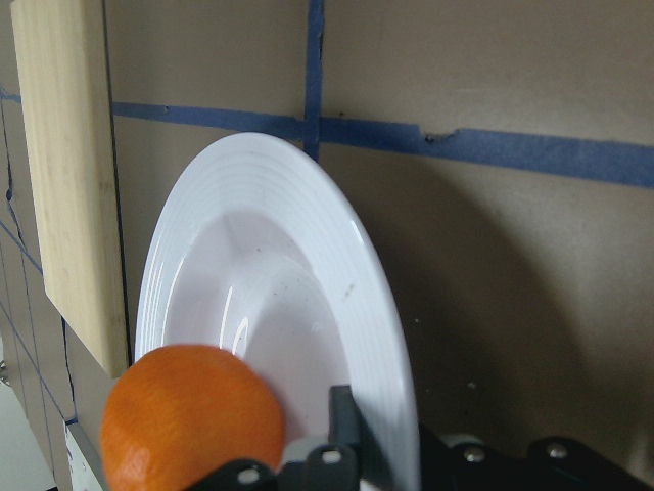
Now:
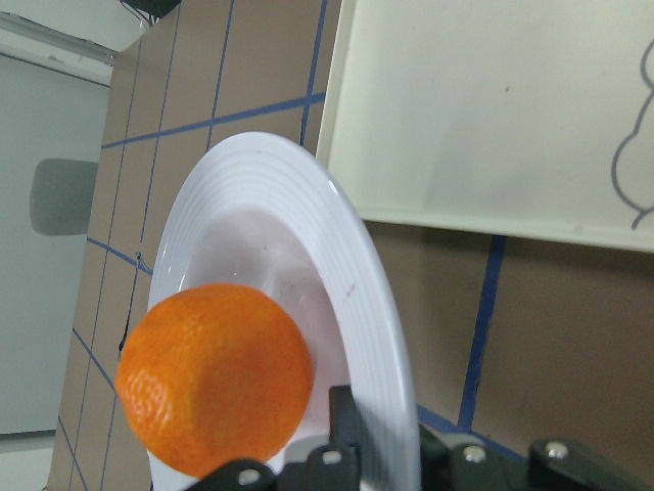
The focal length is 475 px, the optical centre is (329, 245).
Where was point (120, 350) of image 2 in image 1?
[8, 199]
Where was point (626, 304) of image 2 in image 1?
out of view
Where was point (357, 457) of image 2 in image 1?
on the gripper
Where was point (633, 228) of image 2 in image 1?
out of view
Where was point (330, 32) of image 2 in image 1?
out of view
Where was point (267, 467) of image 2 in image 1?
on the gripper
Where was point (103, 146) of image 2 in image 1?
out of view
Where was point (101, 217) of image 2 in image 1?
out of view
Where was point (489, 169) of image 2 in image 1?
out of view
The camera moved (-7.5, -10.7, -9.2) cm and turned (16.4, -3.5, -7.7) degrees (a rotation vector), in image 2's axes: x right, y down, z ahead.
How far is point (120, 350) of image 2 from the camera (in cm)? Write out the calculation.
Same point in image 1: (8, 199)
Lens distortion: small
Without the rotation = (8, 199) rotated by (-16.4, 3.5, 7.7) degrees = (48, 295)
Disparity in x = 48 − 120 = -72 px
Pixels from centre = 48 − 329 = -281 px
Depth = (focal length × move right − pixels from centre × move ahead) ÷ disparity = (475 × (-7.5) − (-281) × (-9.2)) ÷ (-72) = (-3562.5 − 2585.2) ÷ (-72) = -6147.7 ÷ (-72) = 85.4 cm
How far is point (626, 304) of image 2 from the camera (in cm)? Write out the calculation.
Same point in image 1: out of view, so can't triangulate
Depth ≈ 23.0 cm
